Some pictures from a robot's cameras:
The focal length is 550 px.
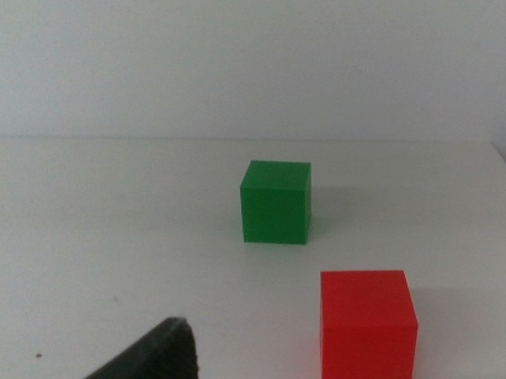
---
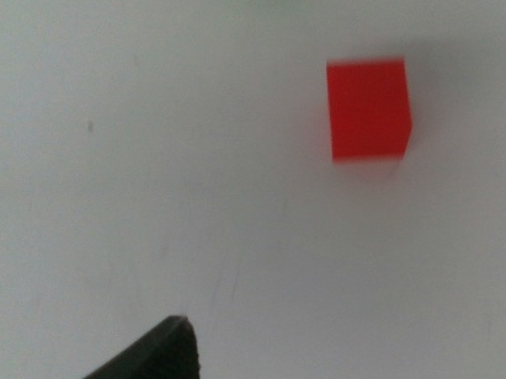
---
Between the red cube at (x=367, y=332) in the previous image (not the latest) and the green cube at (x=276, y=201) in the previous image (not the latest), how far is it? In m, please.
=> About 0.169 metres.
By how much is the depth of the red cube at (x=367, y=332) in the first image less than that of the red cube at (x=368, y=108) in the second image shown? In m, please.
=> 0.051 metres.
